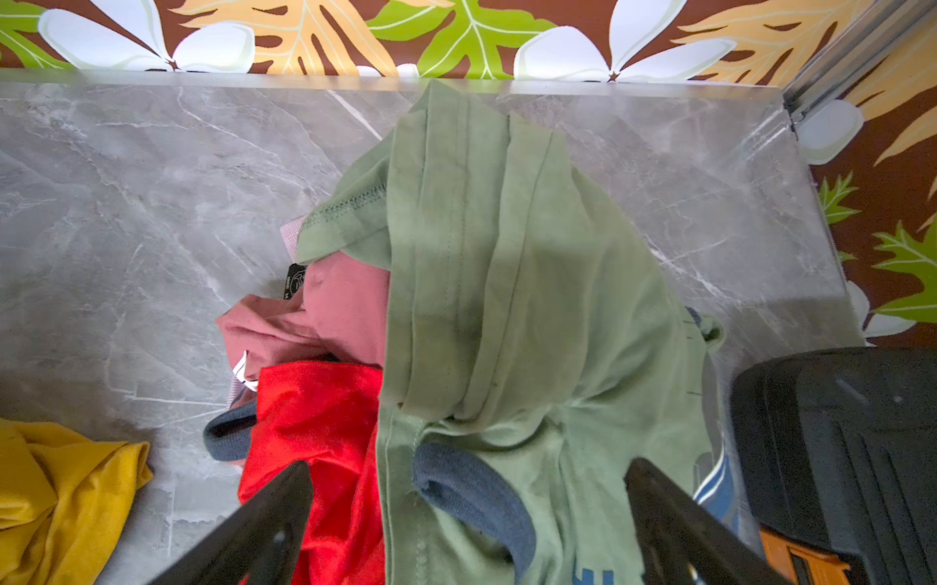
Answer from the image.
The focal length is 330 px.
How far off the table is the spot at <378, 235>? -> 0.115m
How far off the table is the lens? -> 0.280m
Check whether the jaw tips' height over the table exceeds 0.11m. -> yep
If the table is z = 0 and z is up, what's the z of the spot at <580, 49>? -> 0.017m
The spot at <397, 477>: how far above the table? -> 0.101m
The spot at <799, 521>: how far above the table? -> 0.050m
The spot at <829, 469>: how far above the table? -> 0.067m
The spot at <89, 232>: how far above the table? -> 0.000m
